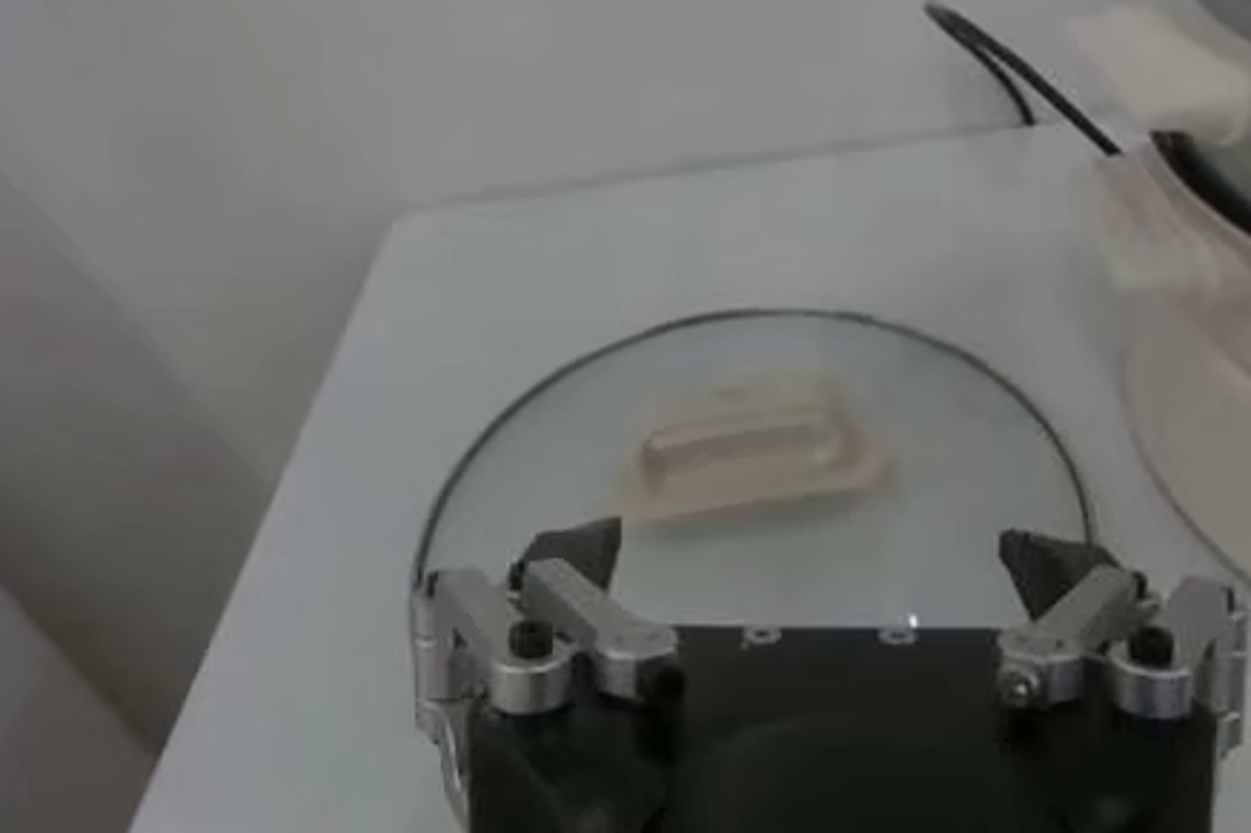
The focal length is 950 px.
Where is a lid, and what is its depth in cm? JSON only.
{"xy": [820, 459], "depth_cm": 36.7}
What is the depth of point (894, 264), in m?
0.528
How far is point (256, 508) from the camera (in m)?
0.760
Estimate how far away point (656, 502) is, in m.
0.368
